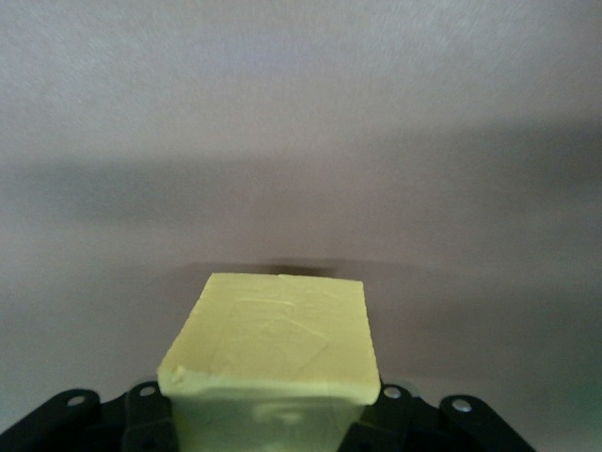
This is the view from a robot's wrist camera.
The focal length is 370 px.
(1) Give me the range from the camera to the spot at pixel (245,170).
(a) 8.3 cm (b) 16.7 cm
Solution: b
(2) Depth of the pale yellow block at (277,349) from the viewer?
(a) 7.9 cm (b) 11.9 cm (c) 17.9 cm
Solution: b
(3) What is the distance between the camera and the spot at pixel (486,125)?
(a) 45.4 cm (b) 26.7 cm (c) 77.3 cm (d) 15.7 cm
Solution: d
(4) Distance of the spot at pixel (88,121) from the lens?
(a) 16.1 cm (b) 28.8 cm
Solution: a
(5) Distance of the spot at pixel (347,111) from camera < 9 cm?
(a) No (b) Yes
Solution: a
